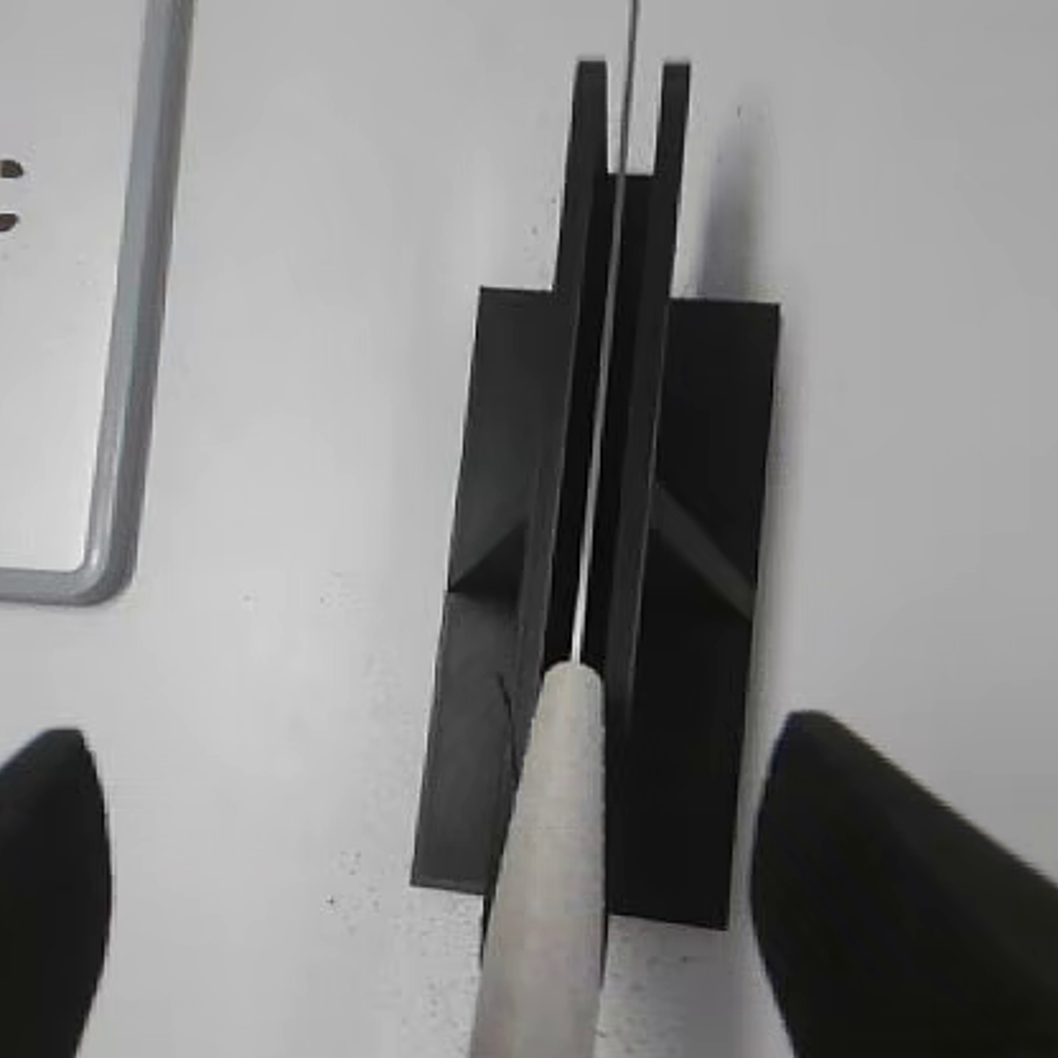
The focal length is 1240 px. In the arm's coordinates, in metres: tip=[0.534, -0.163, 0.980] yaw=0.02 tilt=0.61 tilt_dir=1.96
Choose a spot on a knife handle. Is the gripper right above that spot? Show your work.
Knife handle: at (558, 939)
Where the gripper would land: (532, 797)
Offset right in the image ≈ 0.004 m
Offset up in the image ≈ -0.020 m
Image right, in the arm's axes = (cos(yaw), sin(yaw)) = (cos(0.02), sin(0.02)) = (1.000, 0.020)
Image up, in the arm's axes = (-sin(yaw), cos(yaw)) = (-0.020, 1.000)
Move = offset right × image right + offset up × image up = 0.004 × (1.000, 0.020) + (-0.020) × (-0.020, 1.000) = (0.004, -0.020) m
Target = tip + move = (0.534, -0.163) + (0.004, -0.020) = (0.538, -0.183) m
Distance to move = √(0.004² + (-0.020)²) = 0.02040 m
Lined up (within 0.02 m)? 0.02040 ≥ 0.02, so no
